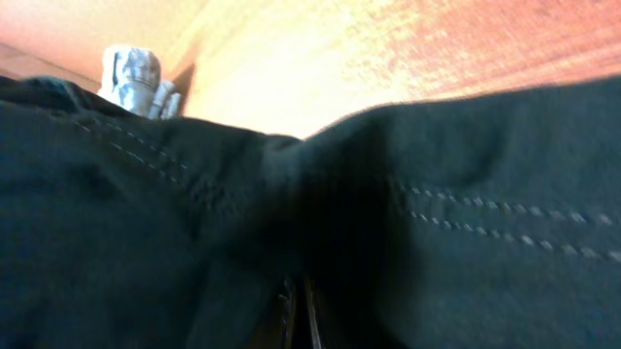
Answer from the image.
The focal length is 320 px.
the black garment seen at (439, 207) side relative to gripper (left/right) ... right
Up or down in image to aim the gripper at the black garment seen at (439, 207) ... up
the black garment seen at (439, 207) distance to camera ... 93 mm
